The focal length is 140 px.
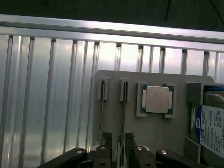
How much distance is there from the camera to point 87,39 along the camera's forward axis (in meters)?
0.252

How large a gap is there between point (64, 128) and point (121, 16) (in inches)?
42.68

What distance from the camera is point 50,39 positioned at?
25.2cm

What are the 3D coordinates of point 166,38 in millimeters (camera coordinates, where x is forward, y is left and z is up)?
(255, -102, 87)

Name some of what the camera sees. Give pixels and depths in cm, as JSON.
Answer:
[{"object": "hard drive", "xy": [212, 129], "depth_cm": 18.2}, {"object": "grey holder tray", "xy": [153, 133], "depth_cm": 23.7}, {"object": "square silvery processor chip", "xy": [156, 99], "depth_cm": 22.5}]

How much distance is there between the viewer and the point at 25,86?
25.0 centimetres

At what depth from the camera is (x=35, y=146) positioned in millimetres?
249

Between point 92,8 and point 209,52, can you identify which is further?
point 92,8

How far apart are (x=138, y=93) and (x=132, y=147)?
128 mm

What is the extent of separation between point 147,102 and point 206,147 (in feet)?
0.330

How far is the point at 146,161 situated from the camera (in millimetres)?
87

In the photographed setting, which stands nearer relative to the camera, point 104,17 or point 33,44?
point 33,44

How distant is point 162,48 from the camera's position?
252 millimetres

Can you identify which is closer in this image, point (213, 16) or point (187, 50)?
point (187, 50)

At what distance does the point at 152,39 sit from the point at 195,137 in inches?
7.01

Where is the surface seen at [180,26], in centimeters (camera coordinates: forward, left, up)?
(111.0, -55.9, 48.2)

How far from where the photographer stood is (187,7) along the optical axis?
112.2 centimetres

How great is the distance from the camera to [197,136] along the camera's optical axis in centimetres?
21.0
